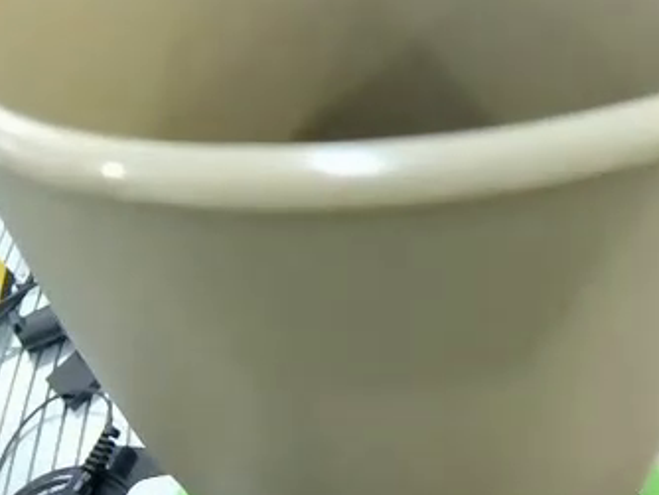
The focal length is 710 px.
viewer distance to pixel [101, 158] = 4.5 centimetres
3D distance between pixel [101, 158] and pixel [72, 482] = 67.4 centimetres
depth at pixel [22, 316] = 83.1 centimetres
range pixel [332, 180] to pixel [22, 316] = 88.0 centimetres
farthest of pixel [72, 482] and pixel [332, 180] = pixel [72, 482]
